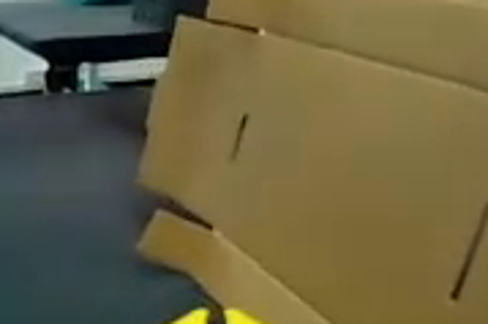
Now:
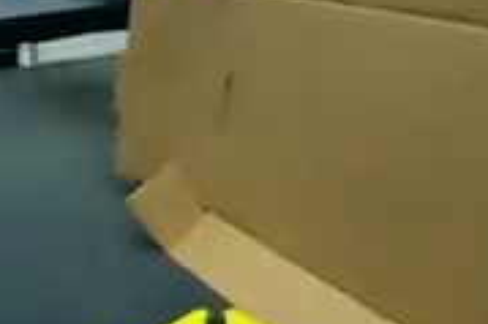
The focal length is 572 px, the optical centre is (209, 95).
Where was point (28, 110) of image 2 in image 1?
[81, 132]
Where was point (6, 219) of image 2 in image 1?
[53, 232]
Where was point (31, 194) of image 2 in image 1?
[77, 213]
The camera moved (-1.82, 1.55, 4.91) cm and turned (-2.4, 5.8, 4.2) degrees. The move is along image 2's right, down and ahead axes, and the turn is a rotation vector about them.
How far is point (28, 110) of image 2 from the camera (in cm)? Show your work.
Match in image 1: (81, 132)
Lens distortion: too large to triangulate
Depth by eye ≈ 61.9 cm
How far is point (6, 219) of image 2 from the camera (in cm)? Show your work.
Match in image 1: (53, 232)
Lens distortion: too large to triangulate
Depth by eye ≈ 38.2 cm
